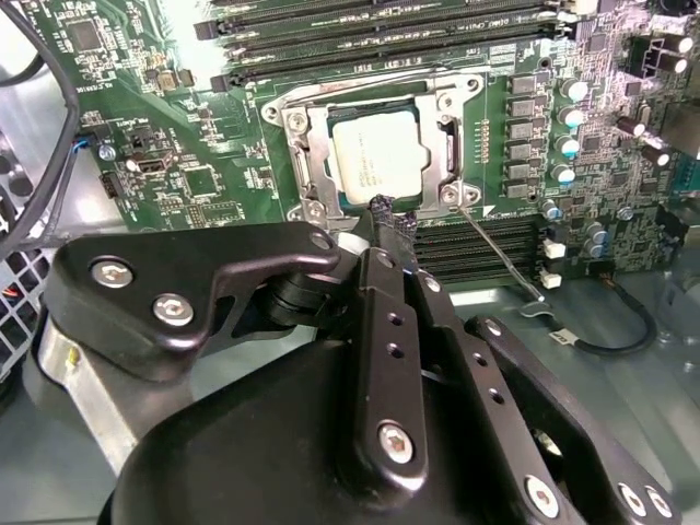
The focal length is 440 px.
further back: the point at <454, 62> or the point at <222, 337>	point at <454, 62>
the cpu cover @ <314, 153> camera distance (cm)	21
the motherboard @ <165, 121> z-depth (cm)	21
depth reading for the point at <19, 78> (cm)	20
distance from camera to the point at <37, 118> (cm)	22
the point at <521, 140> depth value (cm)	21
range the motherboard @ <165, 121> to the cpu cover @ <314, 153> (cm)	7
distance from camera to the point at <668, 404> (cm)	18
